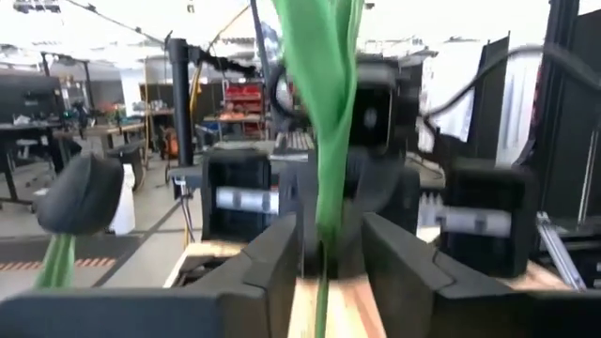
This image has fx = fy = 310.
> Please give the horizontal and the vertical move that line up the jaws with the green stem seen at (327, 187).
Left: 0.2 cm / up: 1.4 cm
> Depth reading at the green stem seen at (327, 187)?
10.7 cm
